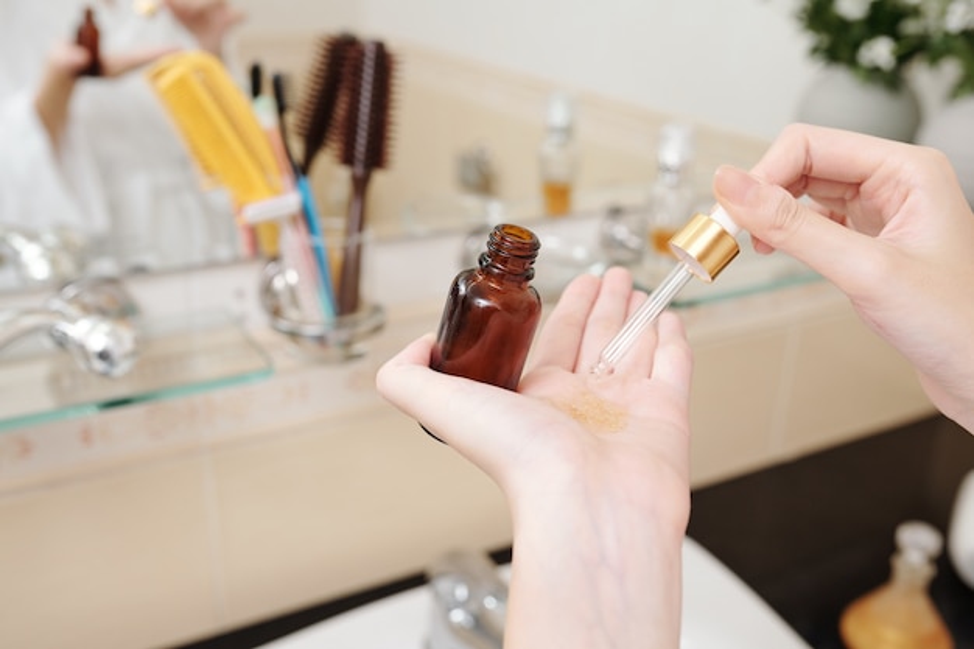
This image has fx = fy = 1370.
Along the camera's viewing axis, the gold dropper cap located at (704, 246) is 587 mm out.
The depth at the glass dropper pipette is 592 mm.
Of pixel (623, 467) and pixel (280, 545), the more distant from the viewpoint is pixel (280, 545).
Between pixel (895, 294) and pixel (305, 416), the greater distance from the camera belongs to pixel (305, 416).
The actual distance between the glass dropper pipette located at (691, 262) and the toiletry bottle located at (492, 312) is close to 92 mm.
The range from the camera to the toiletry bottle located at (492, 312) is 570 mm.
